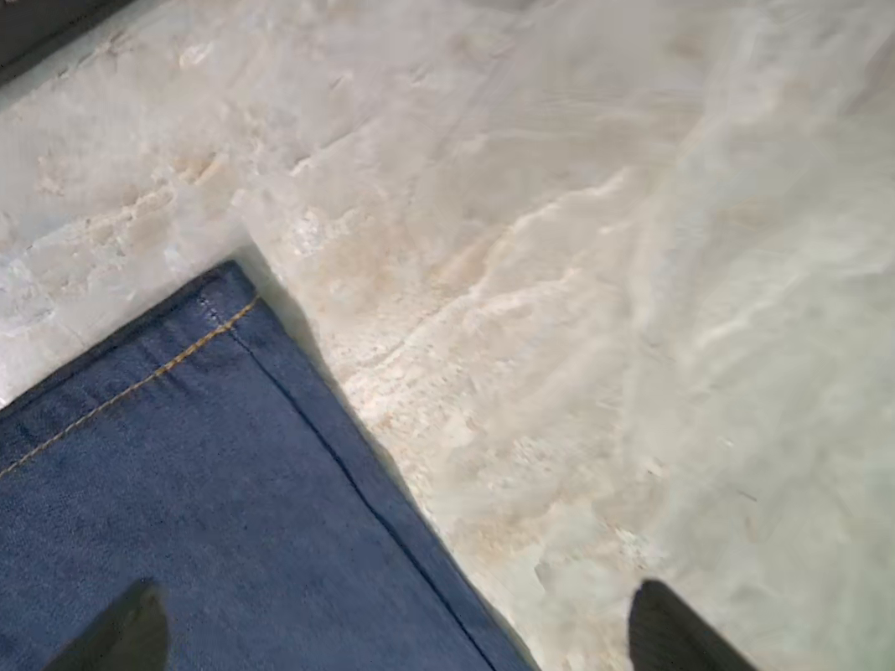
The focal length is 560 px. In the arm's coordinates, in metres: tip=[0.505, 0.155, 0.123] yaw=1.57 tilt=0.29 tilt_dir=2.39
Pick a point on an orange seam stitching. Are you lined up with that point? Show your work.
Orange seam stitching: pixel (226, 326)
Going straight down, the gripper lands at: (327, 351)
Offset right in the picture ≈ -0.033 m
Offset up in the picture ≈ 0.014 m
Picture right, in the arm's axes = (cos(yaw), sin(yaw)) = (cos(1.57), sin(1.57)) = (0.001, 1.000)
Picture up, in the arm's axes = (-sin(yaw), cos(yaw)) = (-1.000, 0.001)
Move = offset right × picture right + offset up × picture up = -0.033 × (0.001, 1.000) + 0.014 × (-1.000, 0.001) = (-0.014, -0.033) m
Goal = tip + move = (0.505, 0.155) + (-0.014, -0.033) = (0.491, 0.122) m
Distance to move = √((-0.014)² + (-0.033)²) = 0.036 m
Lined up (within 0.02 m)? 0.036 ≥ 0.02, so no
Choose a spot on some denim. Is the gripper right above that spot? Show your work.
Denim: pixel (182, 466)
Going straight down, the gripper lands at: (327, 351)
Offset right in the picture ≈ -0.052 m
Offset up in the picture ≈ -0.036 m
Picture right, in the arm's axes = (cos(yaw), sin(yaw)) = (cos(1.57), sin(1.57)) = (0.001, 1.000)
Picture up, in the arm's axes = (-sin(yaw), cos(yaw)) = (-1.000, 0.001)
Move = offset right × picture right + offset up × picture up = -0.052 × (0.001, 1.000) + (-0.036) × (-1.000, 0.001) = (0.036, -0.052) m
Goal = tip + move = (0.505, 0.155) + (0.036, -0.052) = (0.541, 0.103) m
Distance to move = √(0.036² + (-0.052)²) = 0.063 m
Lined up (within 0.02 m)? 0.063 ≥ 0.02, so no
